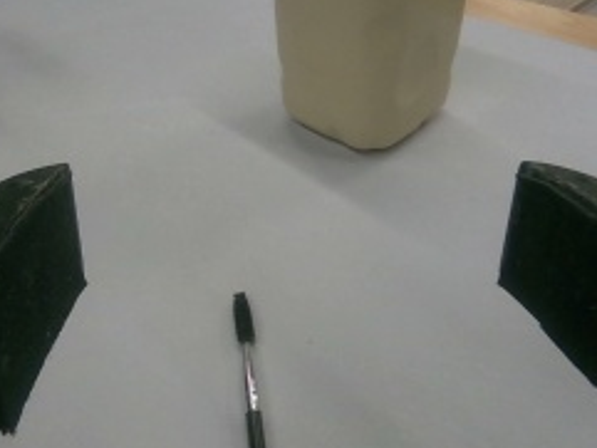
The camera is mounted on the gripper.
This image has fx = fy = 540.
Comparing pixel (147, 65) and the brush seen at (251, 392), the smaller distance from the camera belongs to the brush seen at (251, 392).
